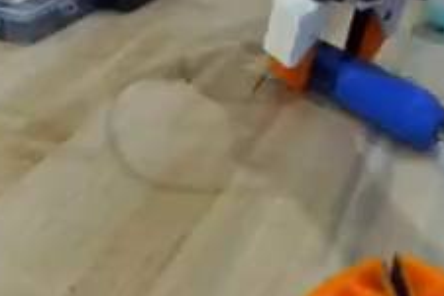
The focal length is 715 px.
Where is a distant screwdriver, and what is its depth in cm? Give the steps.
Location: (381, 95)
Endpoints: (364, 123), (389, 74)
Size in pixels = √((389 − 364)² + (123 − 74)²) = 55 px
Real size ≈ 4.4 cm
Distance from the camera = focal length × real size ÷ size in pixels = 715 × 4.4 ÷ 55 = 57.2 cm
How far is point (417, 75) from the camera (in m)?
0.708
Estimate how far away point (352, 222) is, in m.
0.499
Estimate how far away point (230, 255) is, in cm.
46.0
